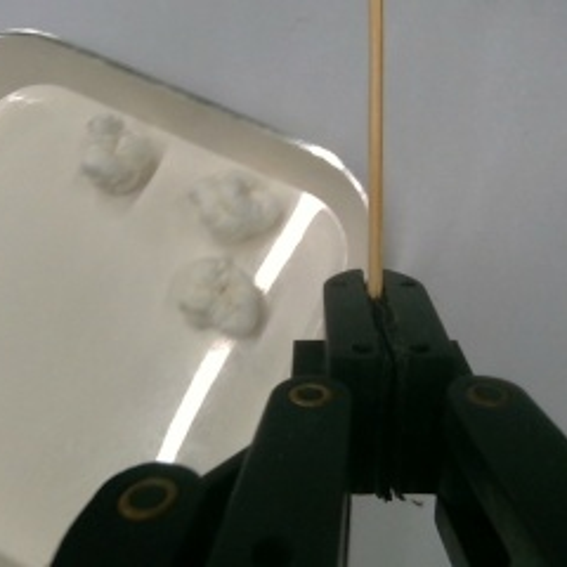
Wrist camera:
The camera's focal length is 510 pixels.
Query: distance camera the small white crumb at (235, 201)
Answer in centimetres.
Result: approximately 14.5 cm
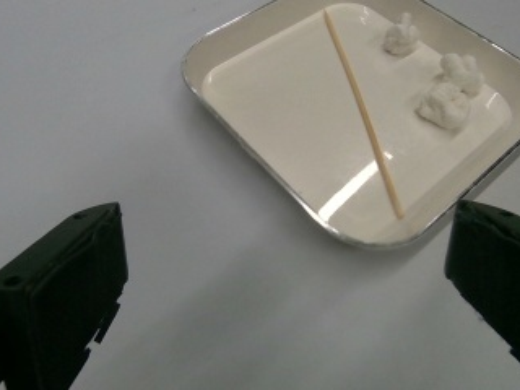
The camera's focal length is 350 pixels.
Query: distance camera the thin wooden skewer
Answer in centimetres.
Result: approximately 22.7 cm
